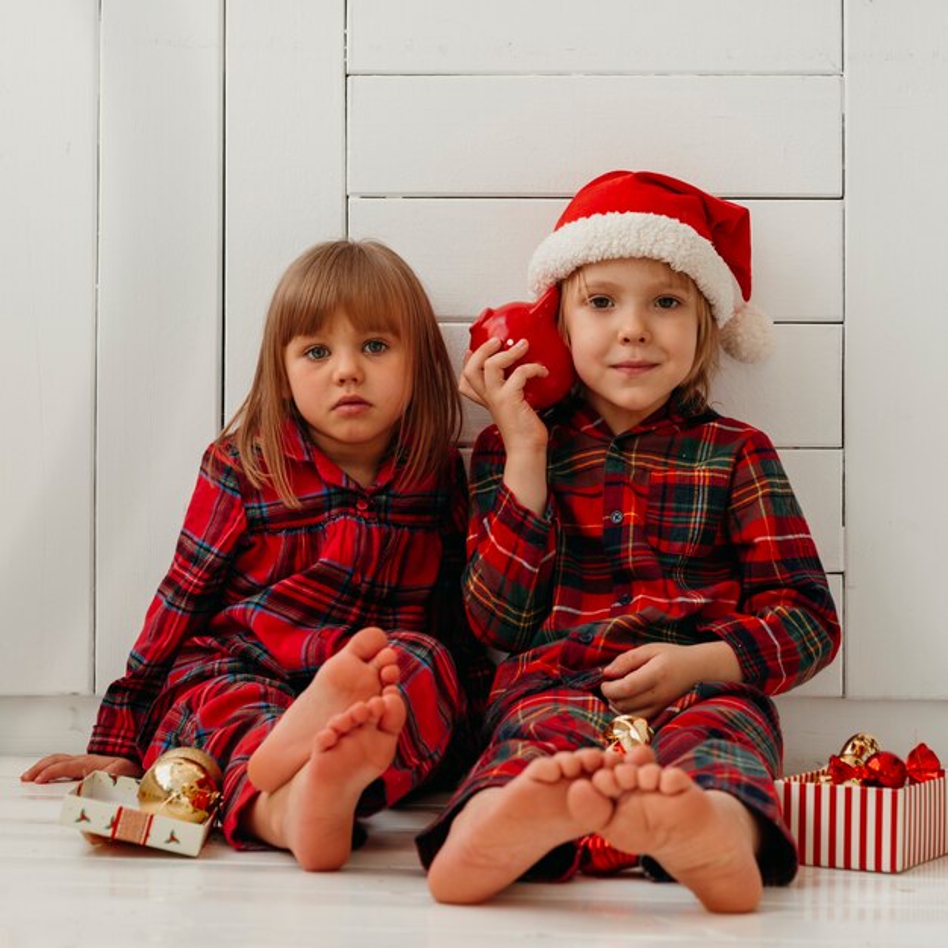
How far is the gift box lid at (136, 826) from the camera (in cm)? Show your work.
Endpoints: (65, 798), (210, 829)
Actual size: about 14.1 cm
Apparent size = sqrt((210 - 65)^2 + (829 - 798)^2) = 148 px
Focal length: about 2740 px
Depth = focal length * actual size / apparent size = 2740 * 14.1 / 148 = 261.0 cm
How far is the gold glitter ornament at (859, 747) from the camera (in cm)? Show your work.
Endpoints: (842, 761), (872, 735)
Actual size: about 3.9 cm
Apparent size = sqrt((872 - 842)^2 + (761 - 735)^2) = 40 px
Depth = focal length * actual size / apparent size = 2740 * 3.9 / 40 = 267.1 cm
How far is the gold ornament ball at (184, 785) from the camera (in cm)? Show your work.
Endpoints: (138, 786), (221, 786)
Actual size: about 8.0 cm
Apparent size = 221 - 138 = 83 px
Depth = focal length * actual size / apparent size = 2740 * 8.0 / 83 = 264.1 cm
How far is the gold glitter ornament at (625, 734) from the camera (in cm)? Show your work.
Endpoints: (604, 734), (652, 734)
Actual size: about 4.6 cm
Apparent size = 652 - 604 = 48 px
Depth = focal length * actual size / apparent size = 2740 * 4.6 / 48 = 262.6 cm
